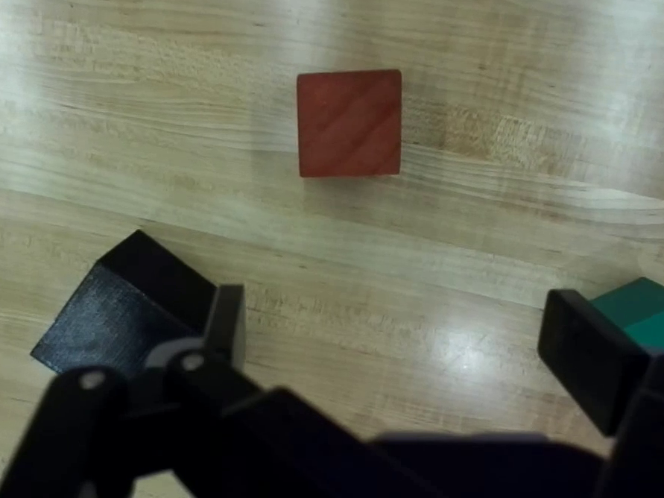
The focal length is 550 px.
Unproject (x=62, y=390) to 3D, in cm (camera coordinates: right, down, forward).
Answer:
(-5.0, 2.6, 9.9)

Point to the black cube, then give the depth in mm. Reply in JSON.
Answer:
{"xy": [115, 317], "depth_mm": 268}

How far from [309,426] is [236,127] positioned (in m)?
0.250

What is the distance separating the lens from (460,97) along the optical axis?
31.0 cm

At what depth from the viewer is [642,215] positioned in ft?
1.078

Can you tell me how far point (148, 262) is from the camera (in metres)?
0.297

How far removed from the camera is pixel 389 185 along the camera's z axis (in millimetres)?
322

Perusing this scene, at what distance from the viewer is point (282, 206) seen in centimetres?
32.4

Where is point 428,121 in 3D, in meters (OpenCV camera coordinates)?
(0.054, -0.072, 0.313)

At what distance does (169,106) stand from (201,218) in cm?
6.8

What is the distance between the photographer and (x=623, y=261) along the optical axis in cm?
33.6

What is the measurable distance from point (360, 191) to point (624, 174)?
14.9cm

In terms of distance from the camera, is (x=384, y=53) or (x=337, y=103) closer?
(x=337, y=103)

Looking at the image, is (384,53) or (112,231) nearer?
(384,53)

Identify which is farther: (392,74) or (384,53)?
(384,53)

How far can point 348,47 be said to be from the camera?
0.302 m

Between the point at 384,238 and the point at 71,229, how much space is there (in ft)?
0.628

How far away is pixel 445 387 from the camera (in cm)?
35.6
